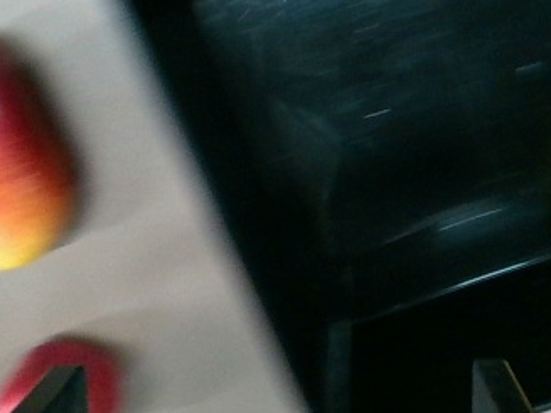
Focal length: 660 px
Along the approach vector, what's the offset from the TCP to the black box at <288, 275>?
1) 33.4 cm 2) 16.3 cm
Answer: 2
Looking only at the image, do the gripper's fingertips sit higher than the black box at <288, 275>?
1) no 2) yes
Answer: 1
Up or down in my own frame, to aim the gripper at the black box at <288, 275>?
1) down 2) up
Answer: 1
